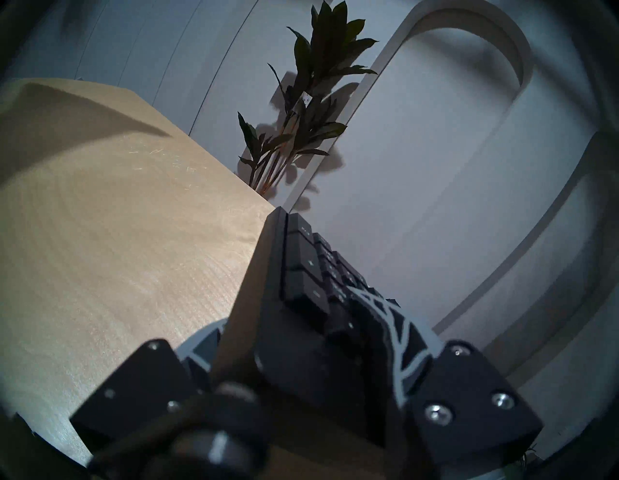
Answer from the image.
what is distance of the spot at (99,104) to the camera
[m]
around 0.385 metres
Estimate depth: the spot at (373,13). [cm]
around 118.4 centimetres
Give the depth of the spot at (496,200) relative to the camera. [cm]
around 115.9 centimetres
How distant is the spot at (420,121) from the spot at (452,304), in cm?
around 115.8 centimetres
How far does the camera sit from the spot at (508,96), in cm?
around 114.4 centimetres
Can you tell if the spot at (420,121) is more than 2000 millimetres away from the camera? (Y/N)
N
